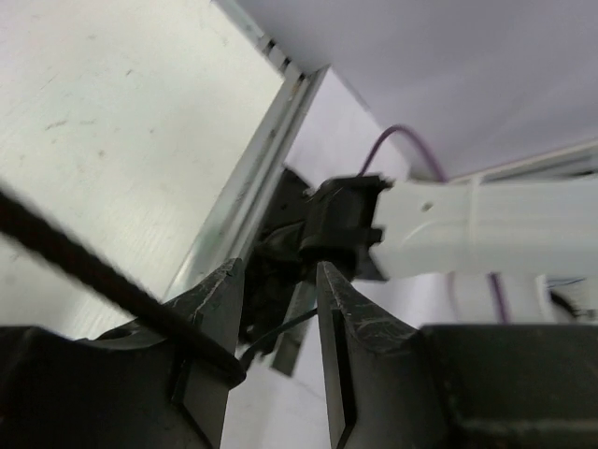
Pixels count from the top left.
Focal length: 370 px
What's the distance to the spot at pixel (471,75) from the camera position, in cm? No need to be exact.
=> 47 centimeters
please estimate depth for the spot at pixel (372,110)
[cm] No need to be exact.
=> 55 centimeters
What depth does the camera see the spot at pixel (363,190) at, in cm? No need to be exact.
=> 28 centimeters
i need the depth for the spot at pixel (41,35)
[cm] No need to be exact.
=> 28 centimeters
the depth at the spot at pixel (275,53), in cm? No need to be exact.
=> 45 centimeters
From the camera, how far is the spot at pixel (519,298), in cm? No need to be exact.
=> 56 centimeters
